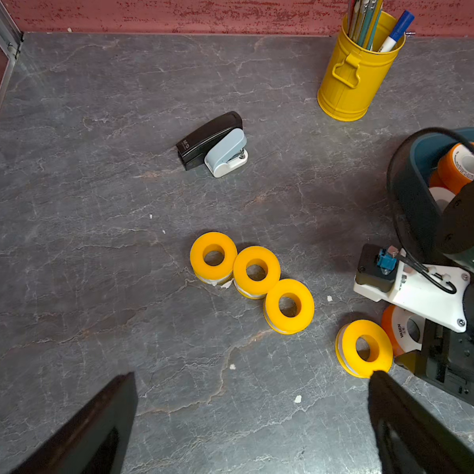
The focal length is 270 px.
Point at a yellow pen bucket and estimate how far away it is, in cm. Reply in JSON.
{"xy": [357, 70], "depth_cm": 37.5}
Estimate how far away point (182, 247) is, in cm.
35.3
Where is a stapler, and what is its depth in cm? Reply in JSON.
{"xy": [196, 145], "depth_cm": 37.2}
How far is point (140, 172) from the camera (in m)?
0.39
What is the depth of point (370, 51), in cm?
38.2
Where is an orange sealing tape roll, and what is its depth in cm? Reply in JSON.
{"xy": [212, 242], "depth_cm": 33.2}
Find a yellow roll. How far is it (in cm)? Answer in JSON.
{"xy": [288, 288], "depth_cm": 31.7}
